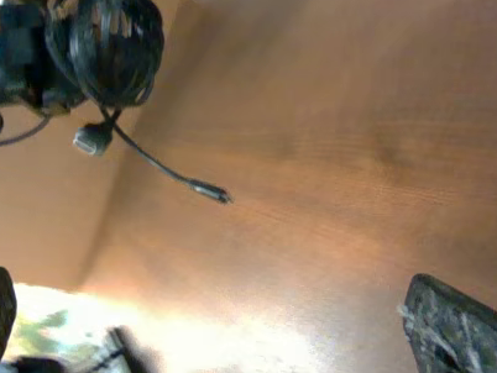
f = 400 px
1. What's the distance between the gripper's fingertips and the coil seen at (111, 35), in inches? No need to be exact.
approximately 8 inches
